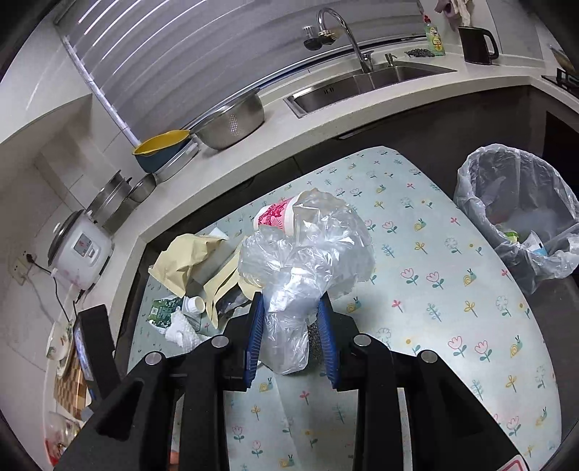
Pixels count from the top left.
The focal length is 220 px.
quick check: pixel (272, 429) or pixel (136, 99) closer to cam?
The closer one is pixel (272, 429).

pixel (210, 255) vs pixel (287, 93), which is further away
I think pixel (287, 93).

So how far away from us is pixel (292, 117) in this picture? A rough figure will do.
22 inches from the camera.

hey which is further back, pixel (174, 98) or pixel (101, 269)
Pixel (174, 98) sits farther back.

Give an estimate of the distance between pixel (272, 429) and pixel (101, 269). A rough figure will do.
Around 31 inches, point to point.

